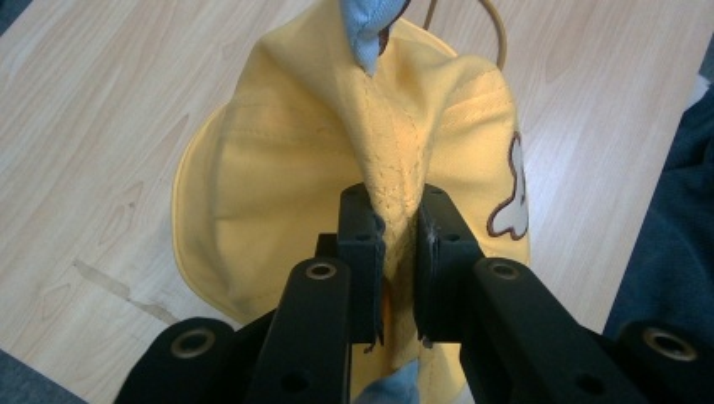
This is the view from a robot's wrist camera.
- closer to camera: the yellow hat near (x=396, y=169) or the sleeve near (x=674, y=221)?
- The yellow hat.
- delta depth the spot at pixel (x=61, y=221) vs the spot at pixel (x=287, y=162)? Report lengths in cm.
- 16.8 cm.
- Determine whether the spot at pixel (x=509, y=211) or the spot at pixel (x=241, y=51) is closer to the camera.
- The spot at pixel (x=509, y=211).
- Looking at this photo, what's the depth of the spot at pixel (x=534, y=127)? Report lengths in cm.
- 34.0 cm.
